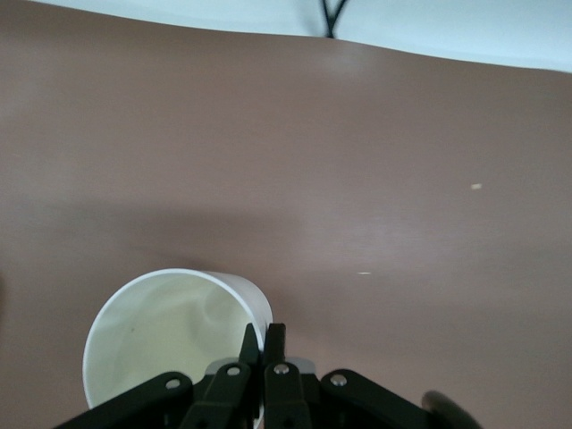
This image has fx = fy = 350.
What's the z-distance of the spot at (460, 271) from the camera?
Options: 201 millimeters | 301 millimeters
301 millimeters
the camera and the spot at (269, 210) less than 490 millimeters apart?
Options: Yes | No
Yes
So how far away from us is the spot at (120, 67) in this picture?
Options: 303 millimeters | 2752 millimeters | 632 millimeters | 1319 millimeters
303 millimeters
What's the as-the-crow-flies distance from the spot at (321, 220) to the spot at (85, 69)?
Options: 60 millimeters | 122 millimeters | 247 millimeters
247 millimeters
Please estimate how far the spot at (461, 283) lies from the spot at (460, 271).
11 millimeters.
